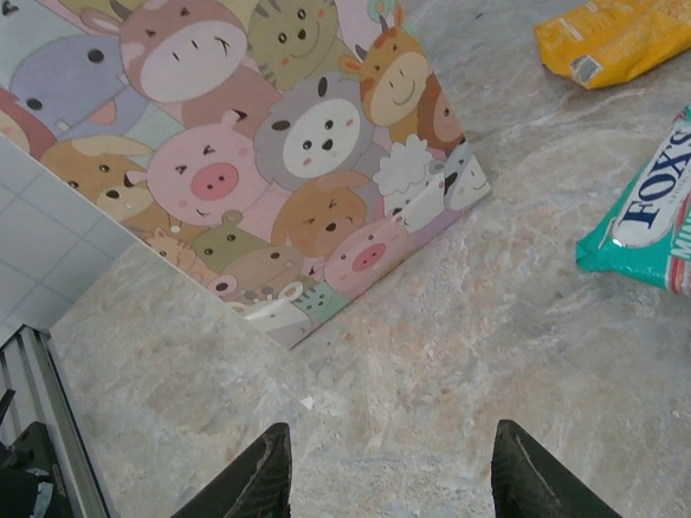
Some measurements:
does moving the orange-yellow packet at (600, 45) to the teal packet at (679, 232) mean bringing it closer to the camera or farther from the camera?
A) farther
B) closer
B
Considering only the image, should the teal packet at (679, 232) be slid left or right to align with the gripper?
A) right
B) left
B
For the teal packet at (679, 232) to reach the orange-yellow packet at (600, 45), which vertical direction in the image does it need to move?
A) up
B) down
A
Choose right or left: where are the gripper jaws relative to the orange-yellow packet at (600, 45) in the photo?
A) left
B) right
A
